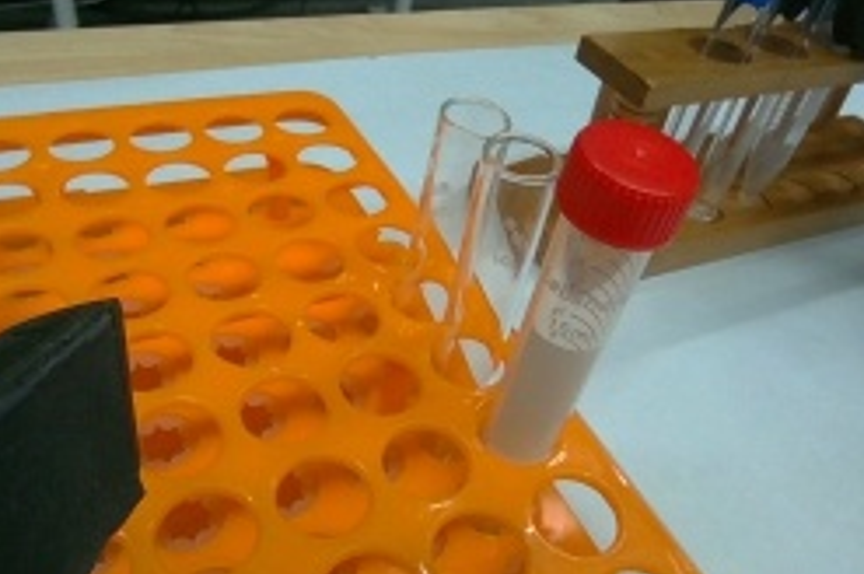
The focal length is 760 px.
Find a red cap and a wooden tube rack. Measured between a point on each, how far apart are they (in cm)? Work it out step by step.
Red cap: at (631, 176), depth ≈ 11.3 cm
Wooden tube rack: at (858, 176), depth ≈ 35.9 cm
Gap in the image plane ≈ 17.7 cm
Depth gap = 35.9 - 11.3 = 24.6 cm
Distance = √(gap in the image plane² + depth gap²) = √(17.7² + 24.6²) = 30.3 cm
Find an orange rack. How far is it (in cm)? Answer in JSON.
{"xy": [355, 572], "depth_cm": 14.2}
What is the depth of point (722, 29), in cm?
25.3
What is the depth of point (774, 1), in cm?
24.4
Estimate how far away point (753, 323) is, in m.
0.288
